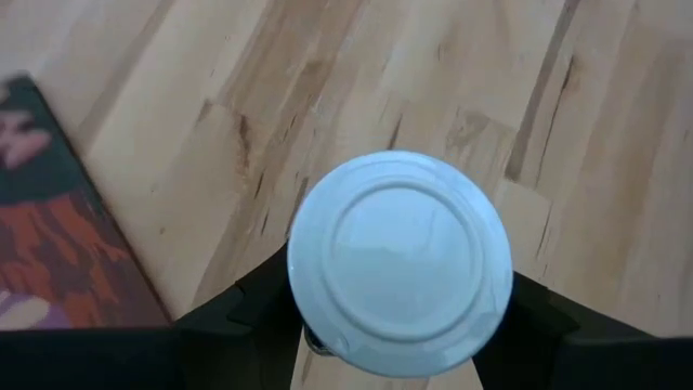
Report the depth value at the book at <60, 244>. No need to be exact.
18cm
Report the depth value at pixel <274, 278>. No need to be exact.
8cm
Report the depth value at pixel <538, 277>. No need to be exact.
20cm
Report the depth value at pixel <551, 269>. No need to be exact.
20cm
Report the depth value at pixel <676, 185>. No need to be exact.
22cm
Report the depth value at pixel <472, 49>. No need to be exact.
22cm
